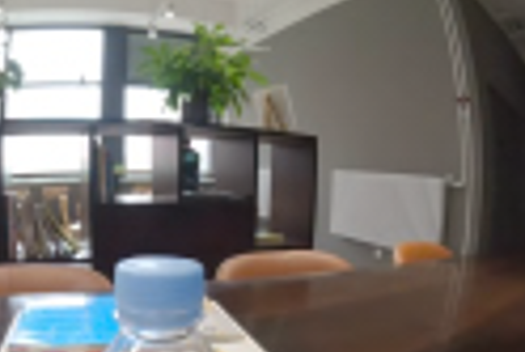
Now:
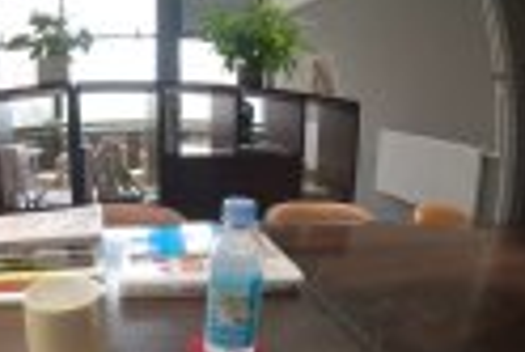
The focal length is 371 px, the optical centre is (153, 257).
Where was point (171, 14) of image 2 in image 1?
[117, 61]
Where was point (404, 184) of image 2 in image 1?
[363, 225]
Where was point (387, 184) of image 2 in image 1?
[343, 226]
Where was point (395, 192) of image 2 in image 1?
[354, 235]
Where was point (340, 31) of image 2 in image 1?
[290, 72]
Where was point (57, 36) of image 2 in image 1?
out of view
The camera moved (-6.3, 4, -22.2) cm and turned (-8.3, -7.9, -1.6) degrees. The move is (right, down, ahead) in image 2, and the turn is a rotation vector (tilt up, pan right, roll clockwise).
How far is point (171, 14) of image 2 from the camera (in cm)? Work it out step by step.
Same point in image 1: (117, 61)
Lens distortion: too large to triangulate
Estimated depth ≈ 518.8 cm
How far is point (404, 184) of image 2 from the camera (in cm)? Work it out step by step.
Same point in image 1: (363, 225)
Lens distortion: too large to triangulate
Estimated depth ≈ 312.6 cm
